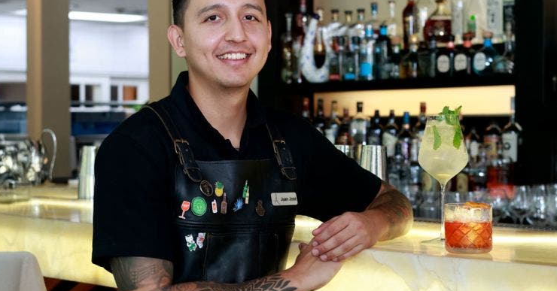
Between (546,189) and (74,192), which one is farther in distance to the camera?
(74,192)

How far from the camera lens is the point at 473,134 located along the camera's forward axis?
3.66m

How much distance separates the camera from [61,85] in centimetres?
510

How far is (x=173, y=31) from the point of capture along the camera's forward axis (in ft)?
5.61

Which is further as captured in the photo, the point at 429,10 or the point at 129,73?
the point at 129,73

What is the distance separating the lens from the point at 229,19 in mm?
1655

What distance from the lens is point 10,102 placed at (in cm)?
779

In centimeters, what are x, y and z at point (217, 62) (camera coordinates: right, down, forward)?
(-11, -15, 165)

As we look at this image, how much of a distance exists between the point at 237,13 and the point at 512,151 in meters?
2.17

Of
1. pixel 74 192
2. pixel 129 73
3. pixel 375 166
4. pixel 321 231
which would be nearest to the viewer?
pixel 321 231

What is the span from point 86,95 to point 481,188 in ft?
33.9

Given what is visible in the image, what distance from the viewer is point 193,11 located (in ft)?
5.46

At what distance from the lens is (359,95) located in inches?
170

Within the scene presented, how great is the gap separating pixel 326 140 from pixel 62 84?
3506mm

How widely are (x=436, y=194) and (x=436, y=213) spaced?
0.33 feet

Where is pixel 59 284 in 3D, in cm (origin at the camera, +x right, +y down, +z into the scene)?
(-57, 36, 236)

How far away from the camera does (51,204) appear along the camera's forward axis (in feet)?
8.95

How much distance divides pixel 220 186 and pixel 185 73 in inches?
11.4

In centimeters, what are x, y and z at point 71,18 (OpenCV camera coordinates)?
(-273, -167, 1188)

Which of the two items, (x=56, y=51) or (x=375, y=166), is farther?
(x=56, y=51)

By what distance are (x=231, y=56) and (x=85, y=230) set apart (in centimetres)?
75

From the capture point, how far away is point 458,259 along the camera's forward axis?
155cm

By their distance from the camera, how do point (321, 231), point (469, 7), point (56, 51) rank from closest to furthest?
point (321, 231) < point (469, 7) < point (56, 51)
